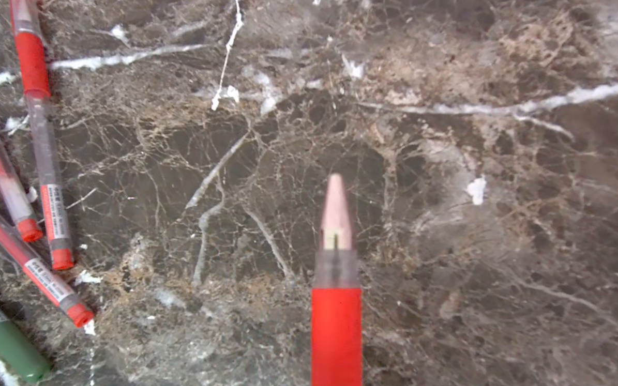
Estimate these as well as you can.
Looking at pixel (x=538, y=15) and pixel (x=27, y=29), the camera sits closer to pixel (x=538, y=15).
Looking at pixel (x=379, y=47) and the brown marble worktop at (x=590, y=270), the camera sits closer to the brown marble worktop at (x=590, y=270).
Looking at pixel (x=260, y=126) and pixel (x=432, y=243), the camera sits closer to pixel (x=432, y=243).
